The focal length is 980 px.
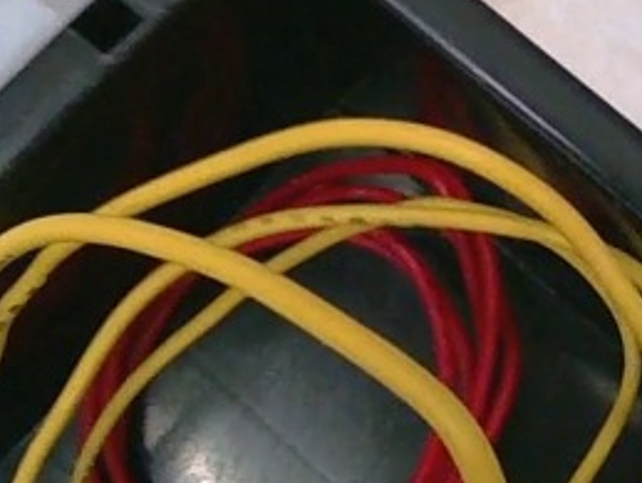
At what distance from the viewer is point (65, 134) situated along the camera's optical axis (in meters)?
0.128

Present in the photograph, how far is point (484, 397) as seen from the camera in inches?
6.92

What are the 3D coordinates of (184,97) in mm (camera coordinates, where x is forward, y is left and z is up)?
(147, 20, 21)

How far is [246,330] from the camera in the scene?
0.625ft

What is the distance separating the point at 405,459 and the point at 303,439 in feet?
0.063

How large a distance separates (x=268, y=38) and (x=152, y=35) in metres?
0.026

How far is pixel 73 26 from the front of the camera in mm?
129

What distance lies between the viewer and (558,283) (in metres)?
0.181

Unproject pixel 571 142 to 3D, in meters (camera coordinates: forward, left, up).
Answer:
(0.120, -0.031, 0.012)

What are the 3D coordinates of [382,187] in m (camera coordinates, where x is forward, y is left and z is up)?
(0.183, -0.012, 0.010)

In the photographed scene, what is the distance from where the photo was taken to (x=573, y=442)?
18.1 centimetres

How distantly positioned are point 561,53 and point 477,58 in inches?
3.51

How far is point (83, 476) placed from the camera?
0.179 metres

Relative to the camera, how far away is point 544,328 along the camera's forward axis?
0.609 ft

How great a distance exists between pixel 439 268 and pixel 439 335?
1.4cm

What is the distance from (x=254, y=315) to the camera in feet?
0.626
